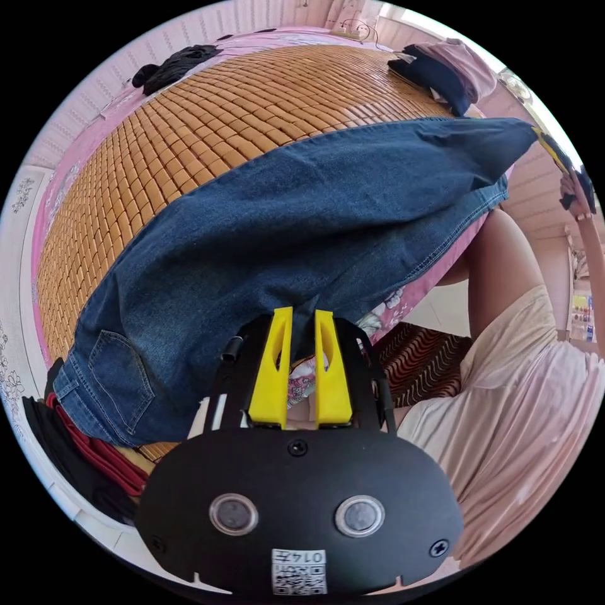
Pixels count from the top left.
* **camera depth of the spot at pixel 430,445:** 16.2cm
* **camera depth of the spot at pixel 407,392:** 34.5cm
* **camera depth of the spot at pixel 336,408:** 6.4cm
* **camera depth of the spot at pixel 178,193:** 19.0cm
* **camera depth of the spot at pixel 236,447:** 4.4cm
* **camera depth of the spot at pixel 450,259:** 25.5cm
